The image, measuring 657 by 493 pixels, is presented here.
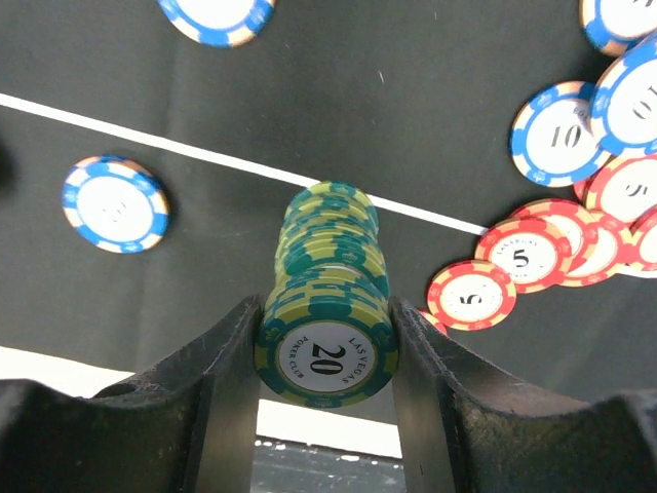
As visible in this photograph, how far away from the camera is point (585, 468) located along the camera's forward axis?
0.101 ft

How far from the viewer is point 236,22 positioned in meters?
0.152

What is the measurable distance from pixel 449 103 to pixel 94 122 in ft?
0.444

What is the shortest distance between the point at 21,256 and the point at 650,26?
0.877ft

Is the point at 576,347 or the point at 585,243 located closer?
the point at 585,243

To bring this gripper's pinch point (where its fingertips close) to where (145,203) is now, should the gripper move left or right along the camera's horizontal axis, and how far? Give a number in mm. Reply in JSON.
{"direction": "left", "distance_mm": 72}

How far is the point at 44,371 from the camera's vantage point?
0.770ft

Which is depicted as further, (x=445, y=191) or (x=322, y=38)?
(x=445, y=191)

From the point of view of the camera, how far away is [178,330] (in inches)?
8.73

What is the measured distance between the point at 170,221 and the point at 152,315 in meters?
0.054

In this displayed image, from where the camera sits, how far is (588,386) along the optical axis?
0.244 m

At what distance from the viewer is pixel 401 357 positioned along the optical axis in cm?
9.3

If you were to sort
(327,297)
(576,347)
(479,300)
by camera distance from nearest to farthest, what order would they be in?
(327,297) → (479,300) → (576,347)

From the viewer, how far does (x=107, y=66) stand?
16.1 cm

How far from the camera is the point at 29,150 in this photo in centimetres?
17.6

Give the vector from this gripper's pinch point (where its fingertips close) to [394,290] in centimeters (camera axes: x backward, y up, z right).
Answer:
(-6.3, 0.8, 3.2)

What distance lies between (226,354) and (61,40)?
139mm

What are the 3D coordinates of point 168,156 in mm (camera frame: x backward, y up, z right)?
(-178, 36, -63)

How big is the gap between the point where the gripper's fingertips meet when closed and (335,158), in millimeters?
71

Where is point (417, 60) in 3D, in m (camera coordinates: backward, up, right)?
(-0.161, 0.067, 0.032)

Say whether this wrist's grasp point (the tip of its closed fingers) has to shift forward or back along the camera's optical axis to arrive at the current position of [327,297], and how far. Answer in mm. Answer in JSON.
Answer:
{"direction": "back", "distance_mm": 39}

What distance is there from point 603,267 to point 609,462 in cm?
19.1

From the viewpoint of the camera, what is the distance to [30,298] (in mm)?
212

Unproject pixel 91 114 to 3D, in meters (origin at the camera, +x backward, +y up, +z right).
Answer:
(-0.170, 0.050, -0.090)

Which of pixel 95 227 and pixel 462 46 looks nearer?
pixel 462 46

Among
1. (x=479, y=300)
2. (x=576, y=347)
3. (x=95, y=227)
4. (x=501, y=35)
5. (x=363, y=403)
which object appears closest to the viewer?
(x=363, y=403)

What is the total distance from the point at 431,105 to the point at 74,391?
23.4 cm
